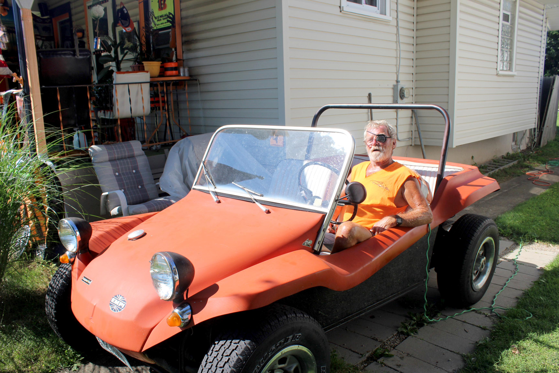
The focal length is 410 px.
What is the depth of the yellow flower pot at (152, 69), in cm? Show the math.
Edge pixels: (142, 61), (161, 61)
True size ~ 29.2 cm
Apparent size = 161 - 142 = 19 px
Depth = focal length * true size / apparent size = 410 * 29.2 / 19 = 630.1 cm
